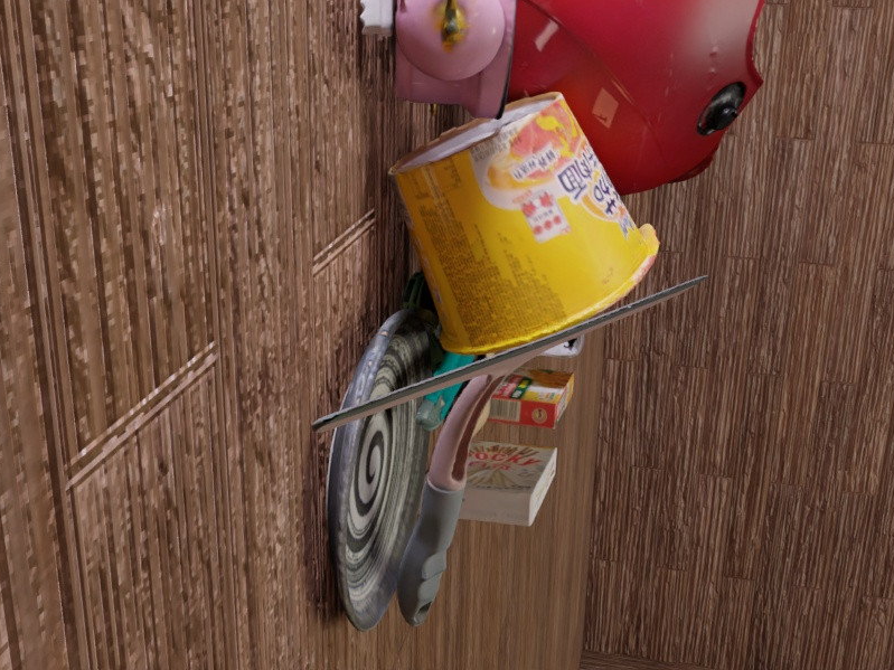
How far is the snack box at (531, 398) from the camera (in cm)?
99.4
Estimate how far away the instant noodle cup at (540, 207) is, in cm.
59.2
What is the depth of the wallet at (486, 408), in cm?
86.3
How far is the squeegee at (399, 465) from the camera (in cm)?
55.6
